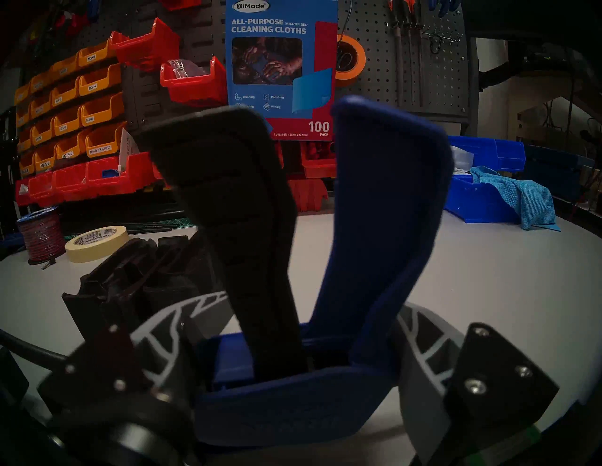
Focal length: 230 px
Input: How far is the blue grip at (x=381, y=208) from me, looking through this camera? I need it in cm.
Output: The blue grip at (x=381, y=208) appears at a camera distance of 5.8 centimetres.
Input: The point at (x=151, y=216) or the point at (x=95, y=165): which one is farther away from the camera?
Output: As for the point at (x=151, y=216) and the point at (x=95, y=165), the farther away is the point at (x=151, y=216).
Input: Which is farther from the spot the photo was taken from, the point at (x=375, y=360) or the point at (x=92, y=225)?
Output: Of the point at (x=375, y=360) and the point at (x=92, y=225), the more remote from the camera is the point at (x=92, y=225).
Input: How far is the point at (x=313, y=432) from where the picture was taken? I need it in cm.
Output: The estimated depth of the point at (x=313, y=432) from the camera is 9.3 centimetres.
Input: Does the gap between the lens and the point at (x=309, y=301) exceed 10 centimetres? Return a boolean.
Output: true
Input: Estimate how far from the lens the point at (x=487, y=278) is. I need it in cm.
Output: The point at (x=487, y=278) sits 23.5 centimetres from the camera.
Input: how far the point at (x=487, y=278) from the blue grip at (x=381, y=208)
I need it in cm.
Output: Measured in 3D, the distance from the point at (x=487, y=278) to the blue grip at (x=381, y=208) is 27.3 centimetres.
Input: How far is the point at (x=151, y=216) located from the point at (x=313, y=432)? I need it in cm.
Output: The straight-line distance between the point at (x=151, y=216) and the point at (x=313, y=432) is 55.4 centimetres.
